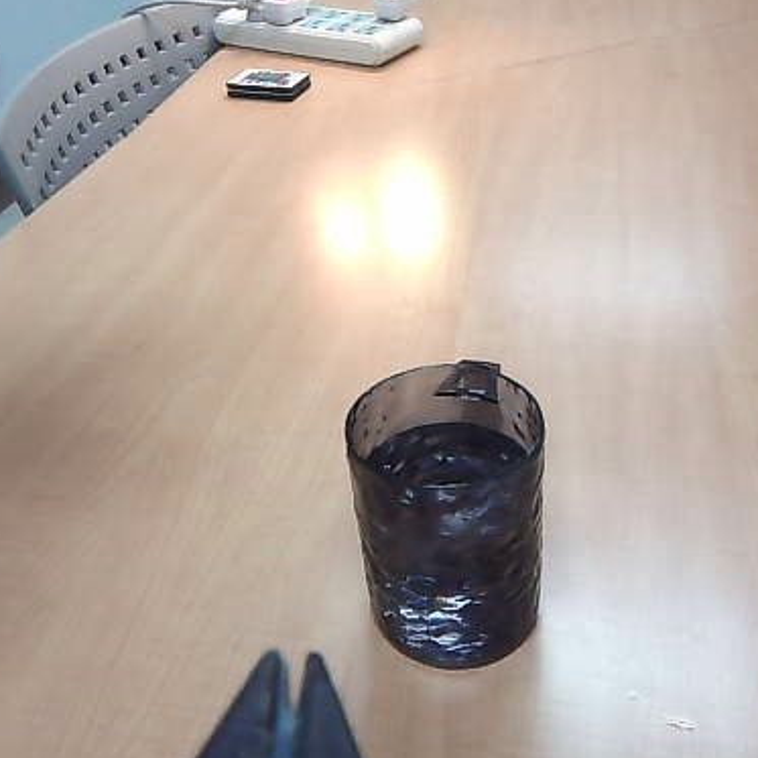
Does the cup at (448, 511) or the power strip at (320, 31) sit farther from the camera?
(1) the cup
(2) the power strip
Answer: 2
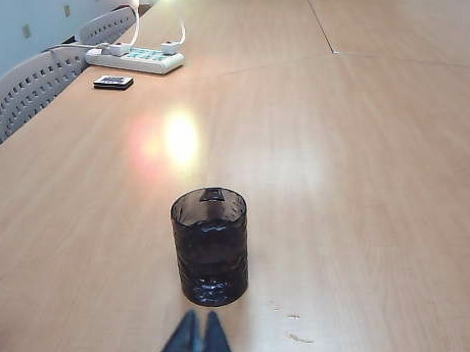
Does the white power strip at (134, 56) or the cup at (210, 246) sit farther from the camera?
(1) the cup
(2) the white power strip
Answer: 2
